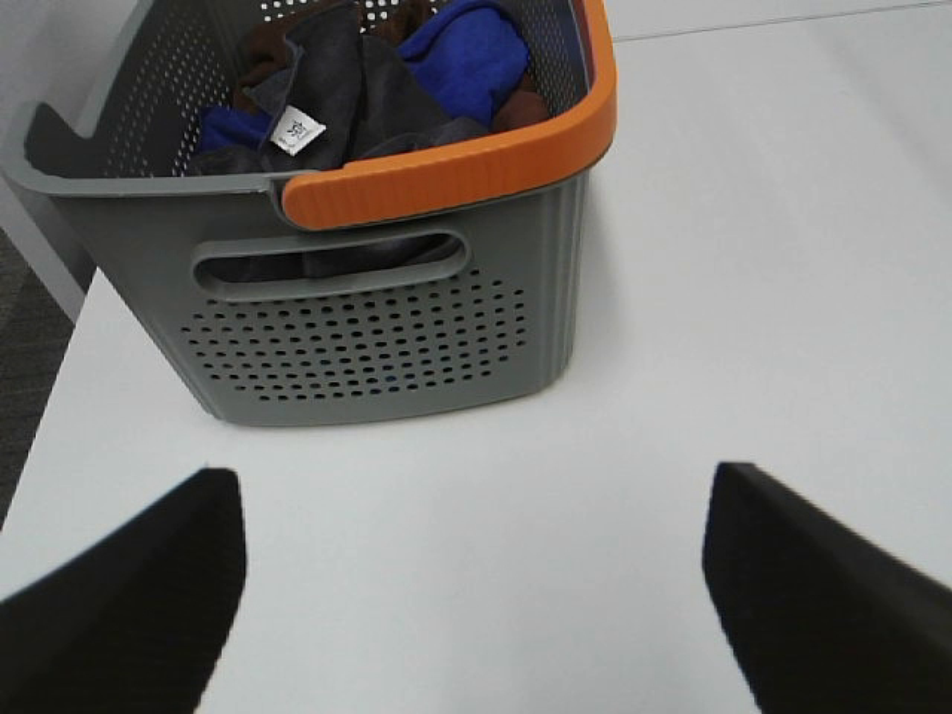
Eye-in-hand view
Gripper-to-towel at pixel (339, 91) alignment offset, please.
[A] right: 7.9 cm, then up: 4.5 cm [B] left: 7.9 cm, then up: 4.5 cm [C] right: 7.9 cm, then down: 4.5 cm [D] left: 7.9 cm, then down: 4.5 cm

[B] left: 7.9 cm, then up: 4.5 cm

